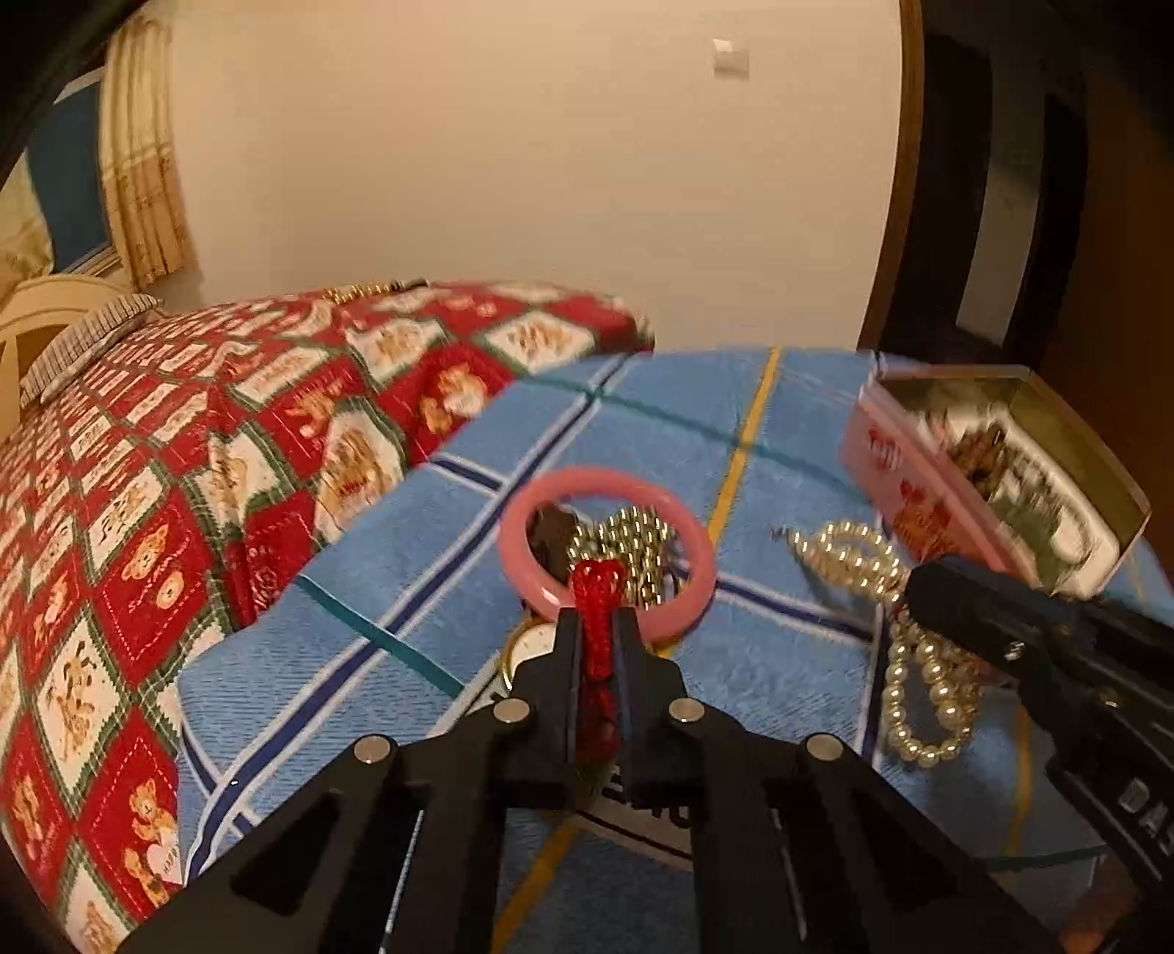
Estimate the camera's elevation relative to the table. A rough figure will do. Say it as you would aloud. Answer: One hundred thirty-three millimetres.
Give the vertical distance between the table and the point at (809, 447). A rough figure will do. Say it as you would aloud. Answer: Zero millimetres.
